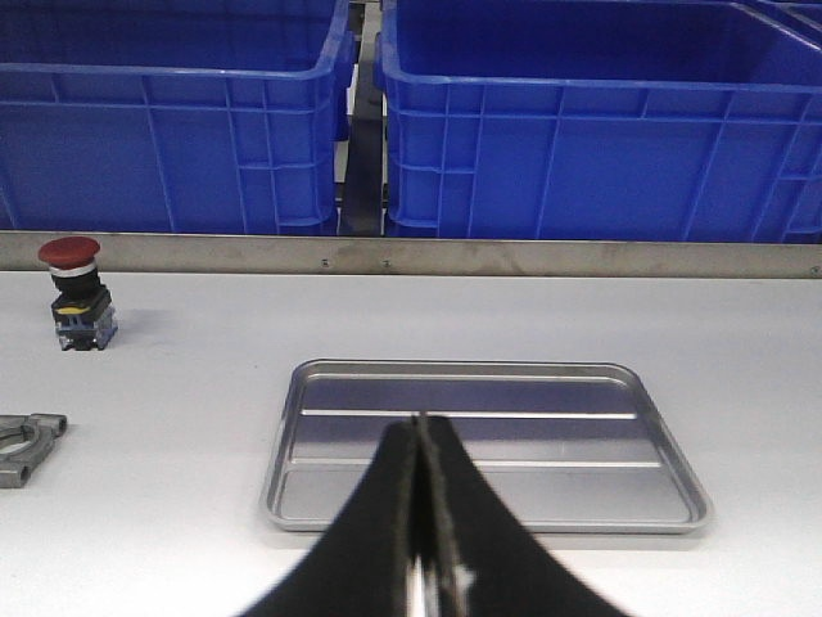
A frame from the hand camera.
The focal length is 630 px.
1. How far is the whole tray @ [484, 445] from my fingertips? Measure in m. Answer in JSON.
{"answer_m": 0.275}
